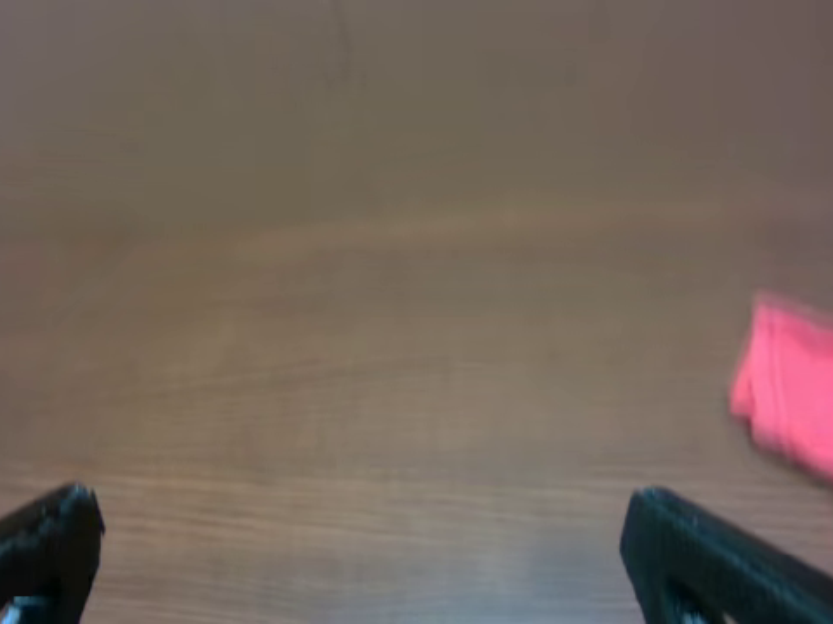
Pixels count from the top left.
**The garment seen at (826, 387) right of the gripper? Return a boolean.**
true

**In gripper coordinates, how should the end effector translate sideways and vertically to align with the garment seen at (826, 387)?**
29.4 centimetres right, 12.0 centimetres down

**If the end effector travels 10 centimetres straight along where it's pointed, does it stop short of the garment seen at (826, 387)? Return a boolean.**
true

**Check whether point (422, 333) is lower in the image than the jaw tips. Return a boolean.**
false

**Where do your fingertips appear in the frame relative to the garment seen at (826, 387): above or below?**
below

